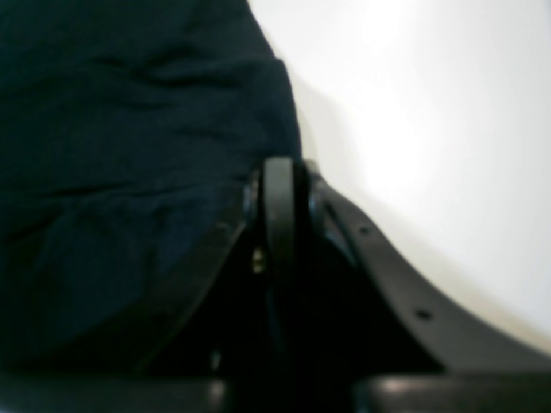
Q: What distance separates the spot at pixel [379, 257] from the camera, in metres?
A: about 0.071 metres
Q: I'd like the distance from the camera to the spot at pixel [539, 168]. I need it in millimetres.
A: about 106 millimetres
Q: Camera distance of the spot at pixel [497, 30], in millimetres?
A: about 122 millimetres
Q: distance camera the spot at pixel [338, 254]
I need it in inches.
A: about 3.3 inches
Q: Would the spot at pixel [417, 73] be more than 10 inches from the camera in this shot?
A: no
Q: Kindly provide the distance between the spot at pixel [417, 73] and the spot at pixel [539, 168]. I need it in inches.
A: about 2.2 inches
